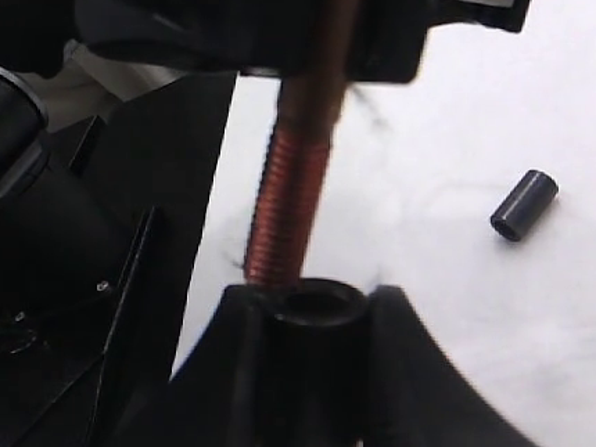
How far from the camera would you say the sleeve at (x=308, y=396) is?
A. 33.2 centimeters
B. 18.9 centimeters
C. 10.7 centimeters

C

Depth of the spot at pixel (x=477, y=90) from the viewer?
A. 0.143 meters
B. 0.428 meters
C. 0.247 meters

B

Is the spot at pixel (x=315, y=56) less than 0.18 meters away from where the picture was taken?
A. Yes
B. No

A

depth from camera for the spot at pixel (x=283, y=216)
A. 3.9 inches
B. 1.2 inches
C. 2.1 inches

A

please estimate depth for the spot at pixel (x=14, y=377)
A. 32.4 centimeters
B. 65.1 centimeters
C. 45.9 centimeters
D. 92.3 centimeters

C

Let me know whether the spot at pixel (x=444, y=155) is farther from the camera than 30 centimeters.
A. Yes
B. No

A

